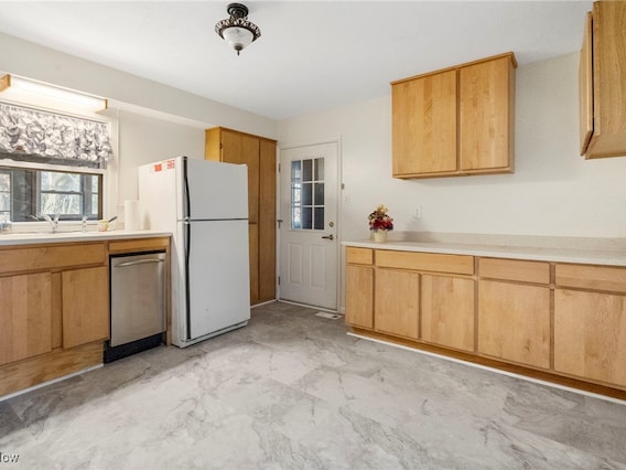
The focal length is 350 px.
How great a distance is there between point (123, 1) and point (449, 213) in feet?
9.97

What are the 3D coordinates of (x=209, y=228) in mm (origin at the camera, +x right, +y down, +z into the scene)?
(-973, -57, 3274)

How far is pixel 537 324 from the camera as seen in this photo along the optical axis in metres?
2.45

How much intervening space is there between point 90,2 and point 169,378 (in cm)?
250

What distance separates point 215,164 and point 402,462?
2759 millimetres

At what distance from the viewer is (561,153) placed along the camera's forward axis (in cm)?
282

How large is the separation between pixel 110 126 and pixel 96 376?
7.29ft

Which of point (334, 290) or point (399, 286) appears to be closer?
point (399, 286)

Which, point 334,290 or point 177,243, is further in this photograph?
point 334,290

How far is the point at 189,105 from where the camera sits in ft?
12.0

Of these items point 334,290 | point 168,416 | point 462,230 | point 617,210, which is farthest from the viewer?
point 334,290

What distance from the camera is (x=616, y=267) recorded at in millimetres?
2175

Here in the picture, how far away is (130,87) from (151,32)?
89cm

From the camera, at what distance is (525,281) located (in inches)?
97.8

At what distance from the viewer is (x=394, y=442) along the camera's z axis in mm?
1805

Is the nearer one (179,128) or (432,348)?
(432,348)

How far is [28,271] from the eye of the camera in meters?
2.28

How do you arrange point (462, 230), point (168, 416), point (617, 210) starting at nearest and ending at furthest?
point (168, 416) → point (617, 210) → point (462, 230)

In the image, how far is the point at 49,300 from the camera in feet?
7.83

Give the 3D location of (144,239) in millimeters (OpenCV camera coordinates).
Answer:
(-1441, 42, 2970)

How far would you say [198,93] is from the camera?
3.67 metres

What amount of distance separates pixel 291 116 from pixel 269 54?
1785 mm

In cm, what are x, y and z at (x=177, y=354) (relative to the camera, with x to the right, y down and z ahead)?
(-115, 101, 294)
